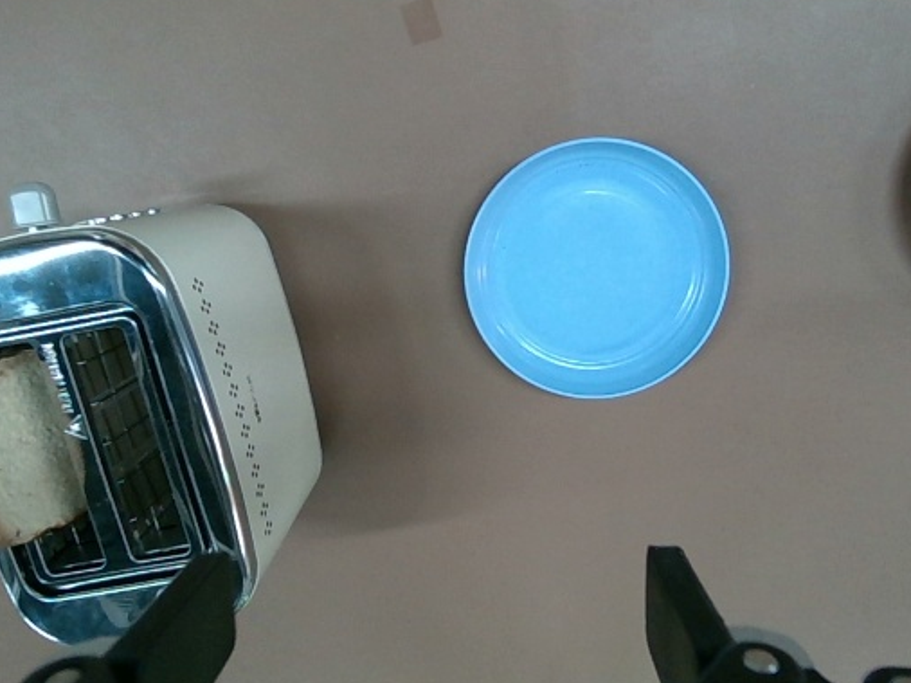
For alignment with the toaster at 152,312, what lateral step should the arm take?
a) left 6.7 inches b) right 6.7 inches
a) left 6.7 inches
hmm, the bread at 0,453... left of my hand or right?
a) right b) left
b) left
Suppose you drive the end effector forward by 6 inches. Would you still come up short of the blue plate at 596,245?
a) No b) Yes
b) Yes
Is it an upward or downward move in the gripper's image to point at the toaster at 152,312?
a) up b) down
a) up
What translation, sideways and vertical only, points the jaws at the blue plate at 596,245?
a) right 3.7 inches / down 2.7 inches b) right 3.7 inches / up 2.7 inches c) left 3.7 inches / down 2.7 inches d) left 3.7 inches / up 2.7 inches
b) right 3.7 inches / up 2.7 inches
Along the gripper's forward direction, how far do the fingertips have left to the toaster at 152,312?
a) 8.4 inches b) 3.9 inches c) 39.7 inches d) 18.3 inches
a) 8.4 inches
How much more forward travel do the fingers need to be level with the bread at 0,453?
a) 4.8 inches b) 8.0 inches c) 1.8 inches d) 2.9 inches
b) 8.0 inches
